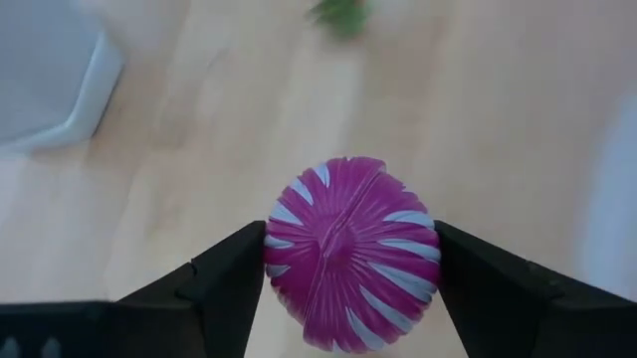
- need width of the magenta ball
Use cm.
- 4.8 cm
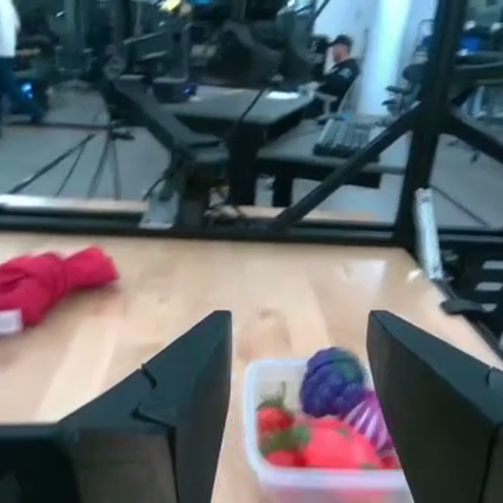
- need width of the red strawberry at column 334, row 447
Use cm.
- 3.3 cm
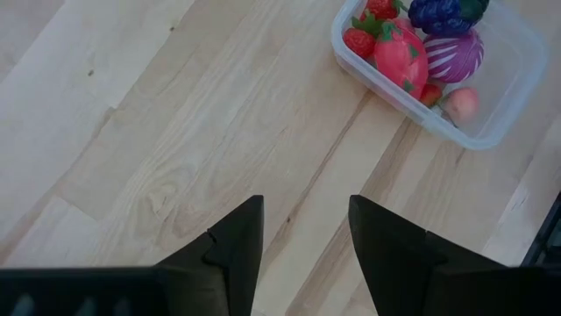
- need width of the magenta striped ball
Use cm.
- 4.9 cm
